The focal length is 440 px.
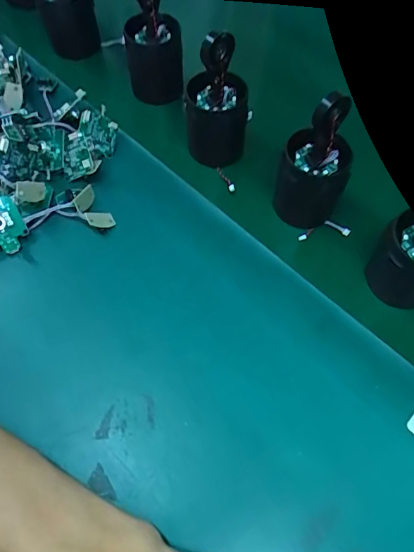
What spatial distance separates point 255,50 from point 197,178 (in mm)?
174

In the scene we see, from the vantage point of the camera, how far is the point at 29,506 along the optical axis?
0.780 ft

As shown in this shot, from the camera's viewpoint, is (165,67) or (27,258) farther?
(165,67)

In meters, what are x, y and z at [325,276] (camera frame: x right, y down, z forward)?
(0.116, 0.000, 0.430)

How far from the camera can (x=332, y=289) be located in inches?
16.88

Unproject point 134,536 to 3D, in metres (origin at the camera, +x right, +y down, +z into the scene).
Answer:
(-0.041, 0.147, 0.249)

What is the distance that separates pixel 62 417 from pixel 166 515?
98 millimetres

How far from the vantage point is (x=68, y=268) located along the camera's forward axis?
37.2 cm

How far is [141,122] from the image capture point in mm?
475

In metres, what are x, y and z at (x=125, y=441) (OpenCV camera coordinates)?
(-0.055, 0.112, 0.301)

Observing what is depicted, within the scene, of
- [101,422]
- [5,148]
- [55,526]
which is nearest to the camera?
[55,526]

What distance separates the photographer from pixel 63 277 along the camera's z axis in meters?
0.371

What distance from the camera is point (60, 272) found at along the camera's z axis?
0.371 meters

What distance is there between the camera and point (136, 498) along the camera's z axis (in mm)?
289

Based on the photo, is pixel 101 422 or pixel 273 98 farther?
pixel 273 98

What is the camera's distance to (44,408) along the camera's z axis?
32.0 cm

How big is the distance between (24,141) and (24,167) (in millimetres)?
24

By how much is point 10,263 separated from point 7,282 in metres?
0.016

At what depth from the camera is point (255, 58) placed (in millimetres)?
360

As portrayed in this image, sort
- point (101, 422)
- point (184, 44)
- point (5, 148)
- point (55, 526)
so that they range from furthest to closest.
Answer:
point (184, 44)
point (5, 148)
point (101, 422)
point (55, 526)

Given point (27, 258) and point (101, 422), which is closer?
point (101, 422)

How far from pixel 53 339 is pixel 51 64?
36.8 centimetres

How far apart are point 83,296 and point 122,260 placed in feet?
0.145
